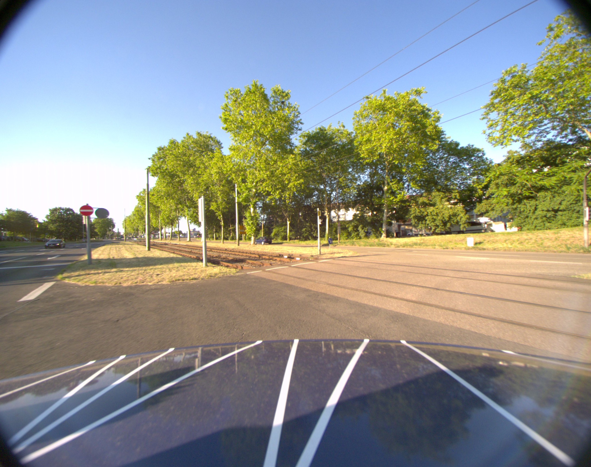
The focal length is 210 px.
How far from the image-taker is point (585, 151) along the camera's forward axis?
1864cm

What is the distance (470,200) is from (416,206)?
59.1 feet

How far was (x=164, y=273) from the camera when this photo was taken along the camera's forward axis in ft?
28.3

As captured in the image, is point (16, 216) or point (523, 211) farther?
point (16, 216)

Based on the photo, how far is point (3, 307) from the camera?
5226 mm

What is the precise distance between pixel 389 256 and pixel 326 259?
451cm

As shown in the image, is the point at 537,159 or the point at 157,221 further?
the point at 157,221

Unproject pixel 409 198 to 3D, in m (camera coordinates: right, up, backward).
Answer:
(16.14, 5.28, -29.66)

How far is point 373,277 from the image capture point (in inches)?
292

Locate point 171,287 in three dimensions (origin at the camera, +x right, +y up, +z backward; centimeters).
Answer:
(-407, -169, -673)

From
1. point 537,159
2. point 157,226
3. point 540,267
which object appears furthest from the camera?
point 157,226

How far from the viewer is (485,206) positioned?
29.0m

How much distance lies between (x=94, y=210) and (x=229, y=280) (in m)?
9.72

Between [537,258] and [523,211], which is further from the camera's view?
[523,211]

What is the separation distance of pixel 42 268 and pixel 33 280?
5261 mm

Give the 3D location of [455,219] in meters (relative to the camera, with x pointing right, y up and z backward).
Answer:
(20.73, 2.14, -27.09)

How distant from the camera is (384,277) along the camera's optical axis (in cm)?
740

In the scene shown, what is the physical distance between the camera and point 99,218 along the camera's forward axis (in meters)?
11.5

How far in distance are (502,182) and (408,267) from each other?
87.5ft

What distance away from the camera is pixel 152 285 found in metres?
6.99

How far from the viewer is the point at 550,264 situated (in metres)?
10.1

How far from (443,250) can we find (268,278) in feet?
63.1

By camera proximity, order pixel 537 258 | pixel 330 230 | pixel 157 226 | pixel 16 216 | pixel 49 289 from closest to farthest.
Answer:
pixel 49 289 → pixel 537 258 → pixel 330 230 → pixel 16 216 → pixel 157 226
